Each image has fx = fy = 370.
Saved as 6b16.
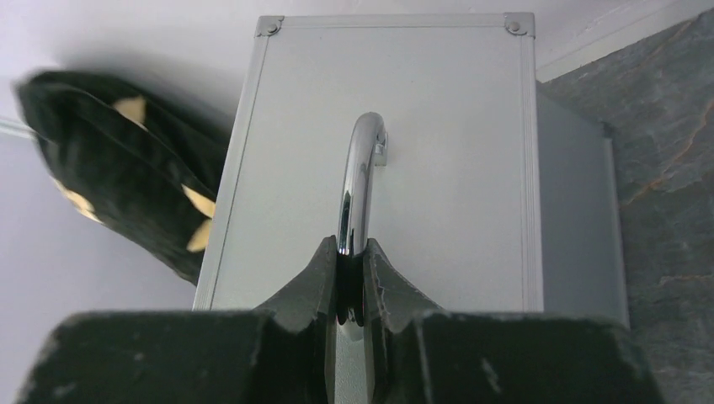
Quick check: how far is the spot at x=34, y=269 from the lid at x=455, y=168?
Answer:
approx. 98.6 cm
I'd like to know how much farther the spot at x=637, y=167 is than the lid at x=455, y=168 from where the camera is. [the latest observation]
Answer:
approx. 9.3 cm
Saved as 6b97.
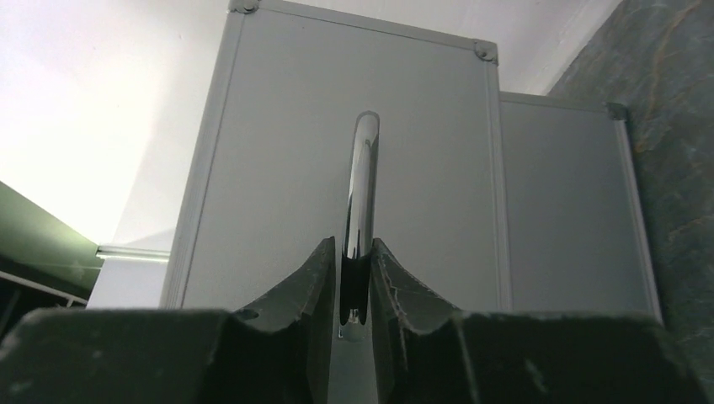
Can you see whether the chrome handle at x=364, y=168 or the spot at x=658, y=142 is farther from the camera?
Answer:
the spot at x=658, y=142
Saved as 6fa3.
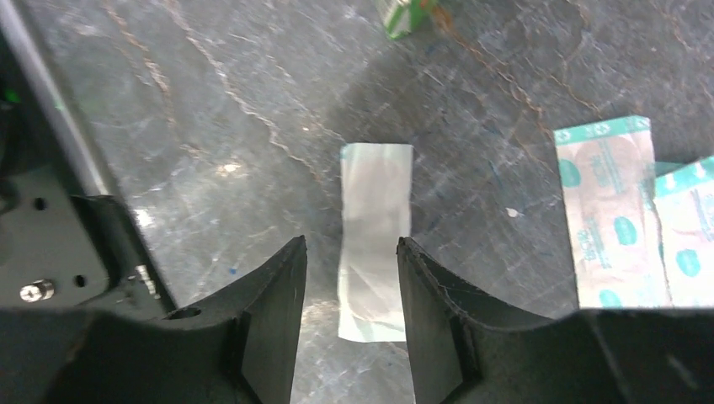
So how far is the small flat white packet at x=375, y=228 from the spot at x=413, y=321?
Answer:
approx. 5.8 cm
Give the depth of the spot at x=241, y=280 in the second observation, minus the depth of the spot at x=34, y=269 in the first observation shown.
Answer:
-63.6 cm
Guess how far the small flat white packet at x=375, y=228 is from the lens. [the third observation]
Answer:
approx. 16.1 cm
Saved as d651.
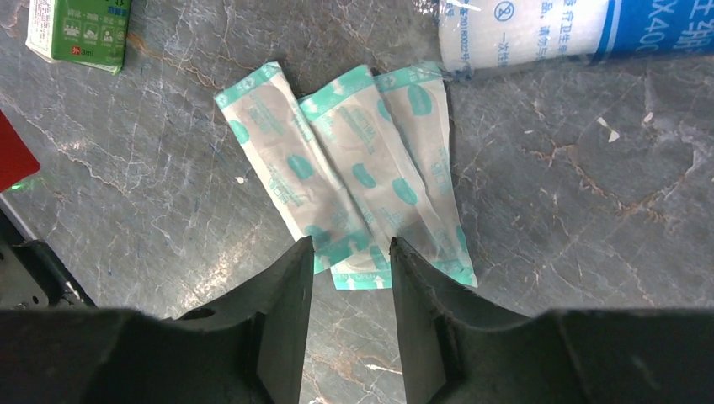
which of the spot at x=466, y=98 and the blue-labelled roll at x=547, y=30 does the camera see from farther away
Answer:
the spot at x=466, y=98
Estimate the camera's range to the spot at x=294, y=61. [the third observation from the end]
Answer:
approx. 18.1 cm
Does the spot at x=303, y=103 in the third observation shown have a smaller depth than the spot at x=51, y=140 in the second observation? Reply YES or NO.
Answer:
YES
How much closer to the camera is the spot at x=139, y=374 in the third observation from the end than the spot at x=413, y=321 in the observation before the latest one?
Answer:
7.9 cm
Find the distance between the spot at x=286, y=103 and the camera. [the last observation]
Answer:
approx. 14.9 cm
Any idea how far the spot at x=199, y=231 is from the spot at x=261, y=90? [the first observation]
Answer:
approx. 49.4 cm
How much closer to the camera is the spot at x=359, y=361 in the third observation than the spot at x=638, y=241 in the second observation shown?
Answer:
7.0 cm
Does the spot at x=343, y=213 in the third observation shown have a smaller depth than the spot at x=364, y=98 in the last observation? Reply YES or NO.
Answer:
NO
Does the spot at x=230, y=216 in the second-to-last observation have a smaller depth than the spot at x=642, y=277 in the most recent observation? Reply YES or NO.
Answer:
NO
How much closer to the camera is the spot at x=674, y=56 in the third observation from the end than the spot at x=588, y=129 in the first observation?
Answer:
5.0 cm
